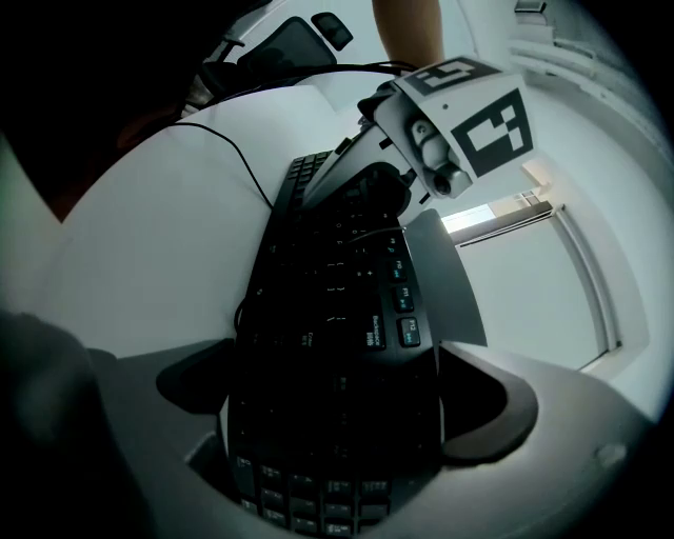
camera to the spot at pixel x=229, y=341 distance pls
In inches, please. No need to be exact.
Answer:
Approximately 4 inches
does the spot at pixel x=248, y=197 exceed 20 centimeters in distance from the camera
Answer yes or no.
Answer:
No
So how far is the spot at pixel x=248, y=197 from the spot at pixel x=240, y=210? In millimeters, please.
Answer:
Approximately 20 millimeters
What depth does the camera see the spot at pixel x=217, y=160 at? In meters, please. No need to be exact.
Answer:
Approximately 0.12 meters
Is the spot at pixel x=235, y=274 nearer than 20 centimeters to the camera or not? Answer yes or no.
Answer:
Yes
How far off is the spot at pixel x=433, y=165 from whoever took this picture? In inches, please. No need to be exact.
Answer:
Approximately 4 inches
